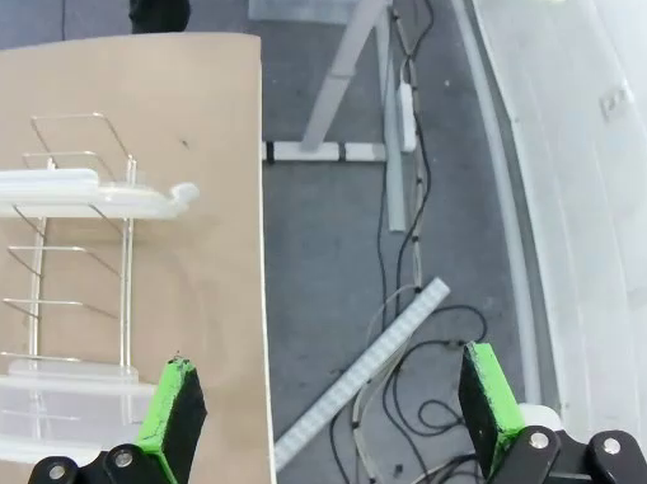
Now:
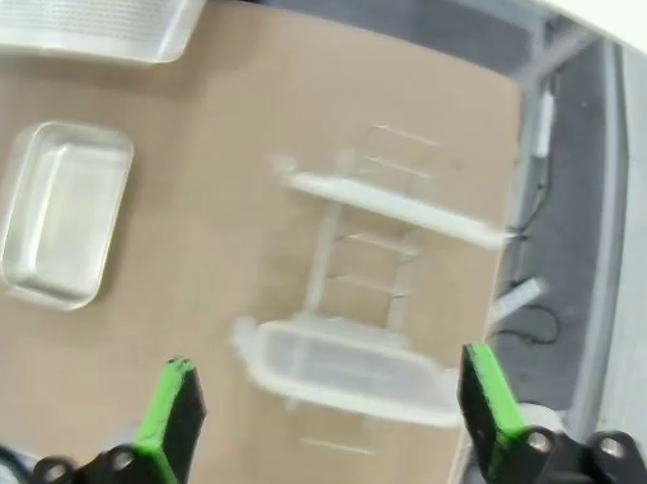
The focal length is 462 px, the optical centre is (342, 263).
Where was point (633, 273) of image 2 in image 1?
[549, 239]
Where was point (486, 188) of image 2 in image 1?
[220, 159]
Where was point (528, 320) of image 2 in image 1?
[445, 324]
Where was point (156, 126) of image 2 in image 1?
out of view
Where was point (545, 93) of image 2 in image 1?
[401, 84]
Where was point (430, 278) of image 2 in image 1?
[163, 287]
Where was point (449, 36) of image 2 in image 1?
[285, 56]
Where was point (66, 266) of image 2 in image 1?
out of view
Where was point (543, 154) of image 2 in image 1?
[412, 146]
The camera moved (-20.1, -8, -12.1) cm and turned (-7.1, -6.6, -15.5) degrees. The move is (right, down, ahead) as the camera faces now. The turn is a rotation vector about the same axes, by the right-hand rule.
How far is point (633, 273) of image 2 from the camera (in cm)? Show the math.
Match in image 1: (549, 239)
Lens distortion: too large to triangulate
Estimated depth ≈ 146.8 cm
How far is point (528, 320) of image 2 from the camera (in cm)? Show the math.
Match in image 1: (445, 324)
Lens distortion: too large to triangulate
Estimated depth ≈ 150.4 cm
